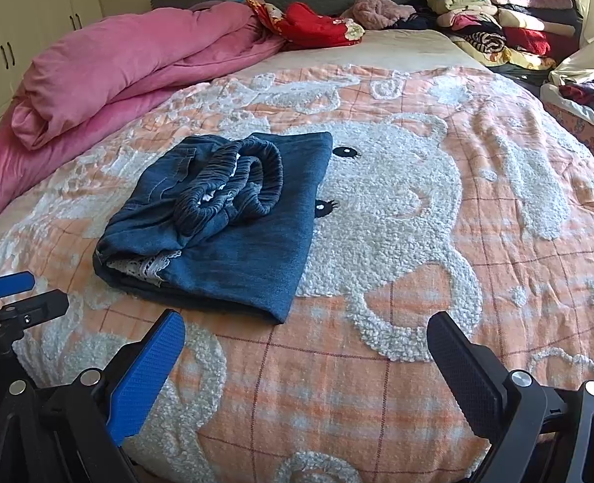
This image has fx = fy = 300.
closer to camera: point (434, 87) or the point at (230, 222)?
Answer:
The point at (230, 222)
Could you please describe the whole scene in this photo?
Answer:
A folded blue denim garment with gathered, elastic-looking parts on top lies on a bed covered by an orange plaid blanket with fluffy white cartoon animal designs. A pink quilt is bunched up at the upper left, and piles of folded clothes or fabrics sit at the back right. Dark gripper jaws are visible along the bottom of the view.
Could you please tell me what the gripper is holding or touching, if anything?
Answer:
The gripper does not appear to be holding anything.
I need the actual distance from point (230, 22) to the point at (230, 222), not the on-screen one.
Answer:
~987 millimetres
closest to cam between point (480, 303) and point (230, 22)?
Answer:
Point (480, 303)
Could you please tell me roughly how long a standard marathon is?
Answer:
A standard marathon is about 42.2 kilometres, or 26.2 miles, long.
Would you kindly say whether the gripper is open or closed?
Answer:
It is open.
